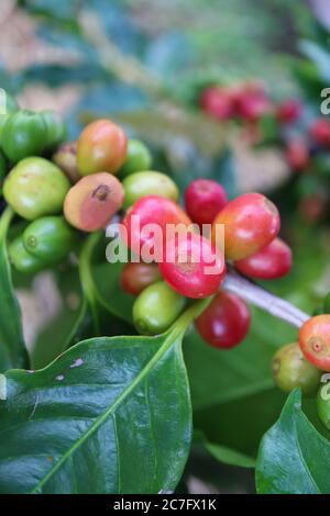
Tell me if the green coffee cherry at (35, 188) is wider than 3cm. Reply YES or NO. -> NO
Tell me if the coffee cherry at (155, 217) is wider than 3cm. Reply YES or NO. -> NO
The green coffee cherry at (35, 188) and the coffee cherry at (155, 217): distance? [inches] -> 1.1
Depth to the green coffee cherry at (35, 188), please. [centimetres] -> 20.5
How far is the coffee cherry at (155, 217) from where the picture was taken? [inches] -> 7.9
